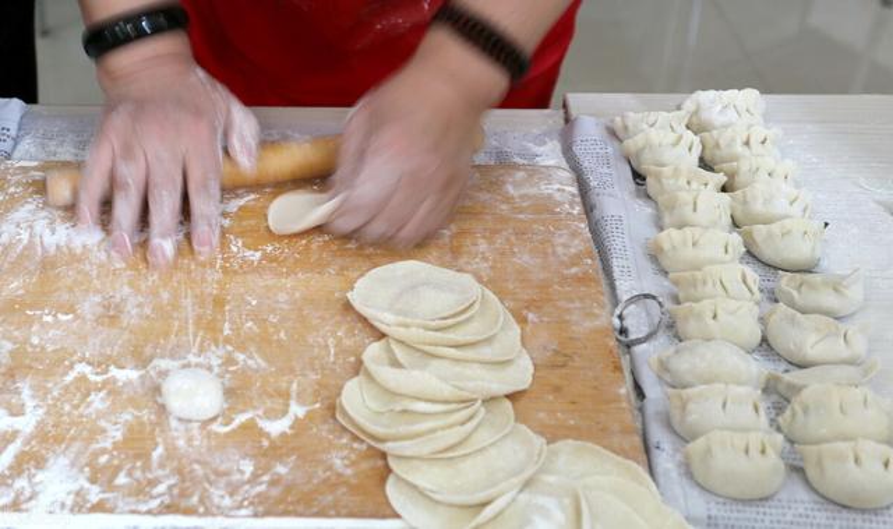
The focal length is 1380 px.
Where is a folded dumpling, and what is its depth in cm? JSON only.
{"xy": [706, 364], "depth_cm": 85.1}
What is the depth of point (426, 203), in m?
0.91
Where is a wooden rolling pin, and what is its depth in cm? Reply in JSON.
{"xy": [233, 177], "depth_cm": 95.6}
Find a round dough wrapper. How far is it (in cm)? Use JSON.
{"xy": [476, 469], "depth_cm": 76.3}
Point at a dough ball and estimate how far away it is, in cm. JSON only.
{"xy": [193, 394], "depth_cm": 79.2}
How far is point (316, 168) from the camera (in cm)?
97.5
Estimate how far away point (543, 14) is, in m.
0.95
